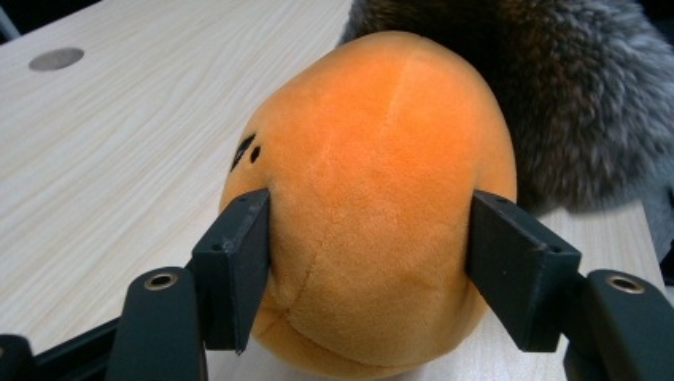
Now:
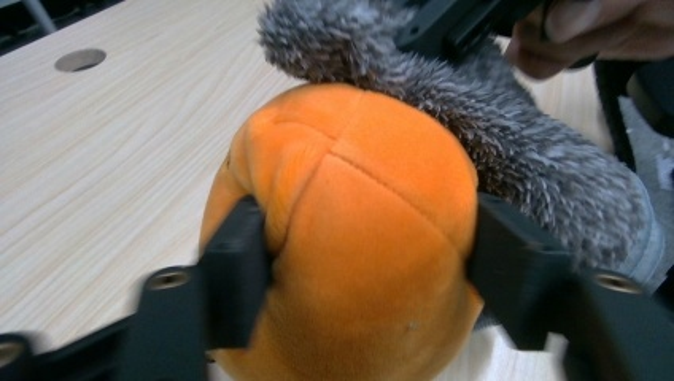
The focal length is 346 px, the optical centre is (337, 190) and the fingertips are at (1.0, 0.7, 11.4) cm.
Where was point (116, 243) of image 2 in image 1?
[106, 238]
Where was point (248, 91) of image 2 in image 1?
[238, 79]
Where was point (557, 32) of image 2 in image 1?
out of view
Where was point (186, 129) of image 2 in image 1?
[175, 119]
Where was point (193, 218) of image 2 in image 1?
[189, 206]
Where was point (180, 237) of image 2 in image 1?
[176, 226]
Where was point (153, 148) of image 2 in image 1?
[141, 139]
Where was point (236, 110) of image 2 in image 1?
[226, 98]
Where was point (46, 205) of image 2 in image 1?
[26, 204]
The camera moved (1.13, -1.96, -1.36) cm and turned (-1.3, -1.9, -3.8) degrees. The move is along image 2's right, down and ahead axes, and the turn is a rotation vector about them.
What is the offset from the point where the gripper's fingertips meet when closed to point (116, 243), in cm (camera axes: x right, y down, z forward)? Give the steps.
Match in image 1: (106, 238)
Lens distortion: small
With the camera's turn undone = (106, 238) rotated by (1.3, 1.9, 3.8) degrees = (120, 214)
Shift in y = 214 - 243 = -29 px
Pixels from centre = 214 - 190 = 24 px
Depth = (focal length * move down - pixels from centre * move ahead) / shift = (346 * (-1.96) - 24 * (-1.36)) / (-29) = (-678.16 - (-32.64)) / (-29) = -645.52 / (-29) = 22.3 cm
Right of the camera = (x - centre x) * depth / focal length = (116 - 337) * 22.3 / 346 = -14.2 cm
Down from the camera = (y - centre y) * depth / focal length = (243 - 190) * 22.3 / 346 = 3.4 cm
Offset = (right, down, depth) - fingertips = (-14.2, 3.4, 22.3) - (1.0, 0.7, 11.4) = (-15.2, 2.7, 10.9) cm
Is that point where the fingertips would close? no
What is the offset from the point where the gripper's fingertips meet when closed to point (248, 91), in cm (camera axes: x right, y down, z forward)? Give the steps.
Match in image 1: (238, 79)
Lens distortion: small
With the camera's turn undone = (238, 79) rotated by (1.3, 1.9, 3.8) degrees = (257, 65)
Shift in y = 65 - 91 = -26 px
Pixels from centre = 65 - 190 = -125 px
Depth = (focal length * move down - pixels from centre * move ahead) / shift = (346 * (-1.96) - (-125) * (-1.36)) / (-26) = (-678.16 - 170) / (-26) = -848.16 / (-26) = 32.6 cm
Right of the camera = (x - centre x) * depth / focal length = (248 - 337) * 32.6 / 346 = -8.4 cm
Down from the camera = (y - centre y) * depth / focal length = (91 - 190) * 32.6 / 346 = -9.3 cm
Offset = (right, down, depth) - fingertips = (-8.4, -9.3, 32.6) - (1.0, 0.7, 11.4) = (-9.4, -10.0, 21.2) cm
Is that point where the fingertips would close? no
